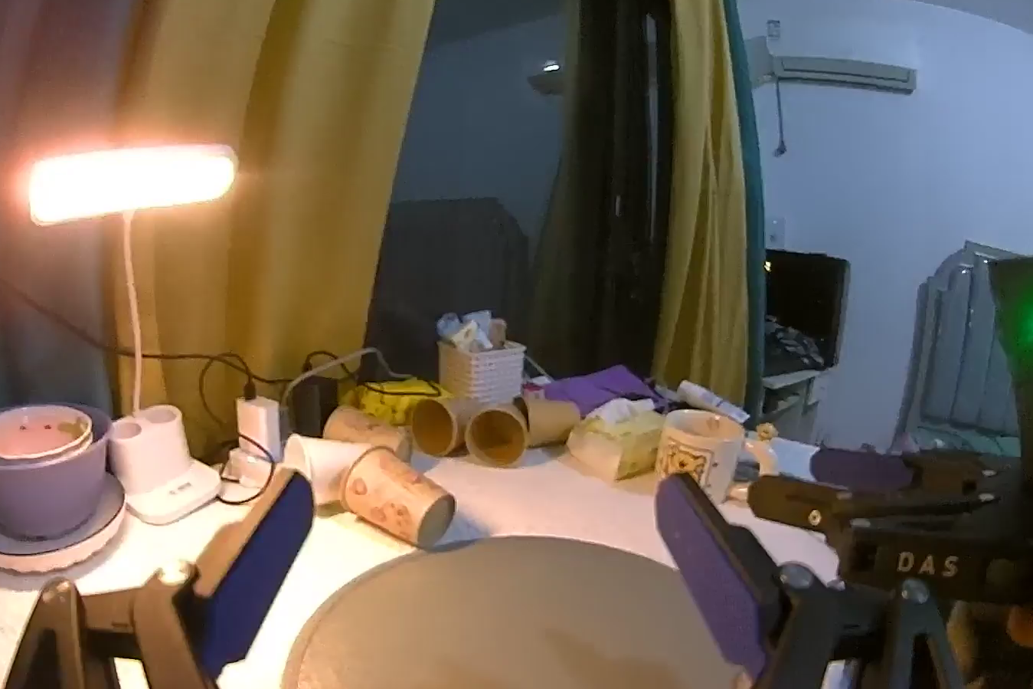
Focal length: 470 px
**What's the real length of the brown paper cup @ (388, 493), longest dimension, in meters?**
0.099 m

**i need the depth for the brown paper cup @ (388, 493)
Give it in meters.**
0.376 m

